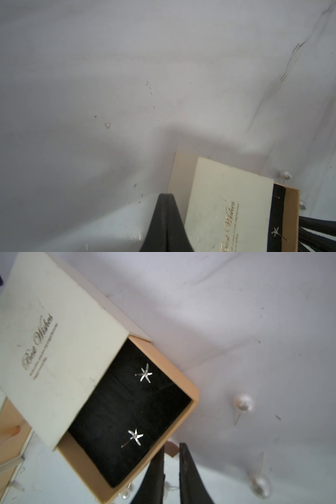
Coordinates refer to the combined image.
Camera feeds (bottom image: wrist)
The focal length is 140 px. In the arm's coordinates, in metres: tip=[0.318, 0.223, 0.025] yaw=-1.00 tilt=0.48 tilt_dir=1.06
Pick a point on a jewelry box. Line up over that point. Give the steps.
Jewelry box: pixel (56, 339)
Going straight down, the gripper lands at: (175, 445)
Error right in the picture ≈ -0.069 m
Error up in the picture ≈ 0.069 m
Picture right, in the arm's axes = (cos(yaw), sin(yaw)) = (cos(-1.00), sin(-1.00)) = (0.540, -0.841)
Picture up, in the arm's axes = (-sin(yaw), cos(yaw)) = (0.841, 0.540)
Move = error right · picture right + error up · picture up = -0.069 · (0.540, -0.841) + 0.069 · (0.841, 0.540) = (0.021, 0.095) m
Goal = tip + move = (0.318, 0.223) + (0.021, 0.095) = (0.339, 0.318) m
Length of the move = √(0.021² + 0.095²) = 0.097 m
Lined up before the move (within 0.02 m)? 0.097 ≥ 0.02, so no
